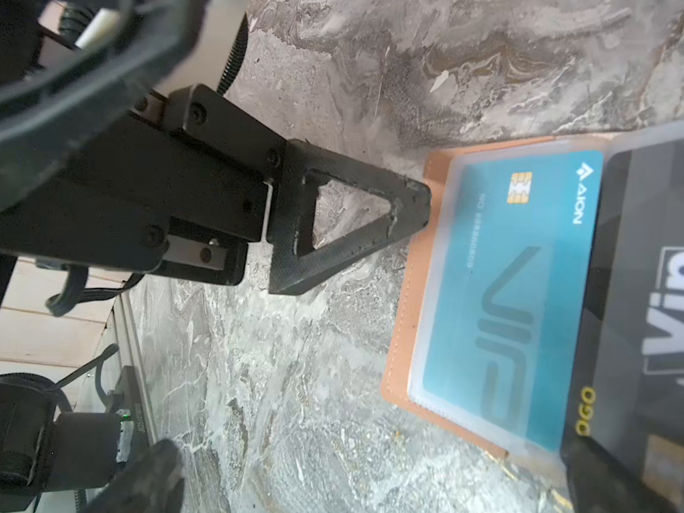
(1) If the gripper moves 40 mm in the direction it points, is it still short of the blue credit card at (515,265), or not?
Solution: yep
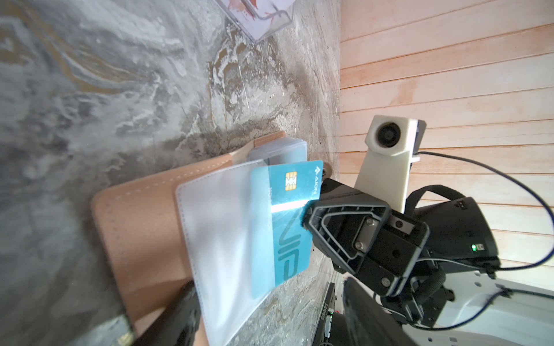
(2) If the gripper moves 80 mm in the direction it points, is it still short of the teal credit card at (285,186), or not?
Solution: nope
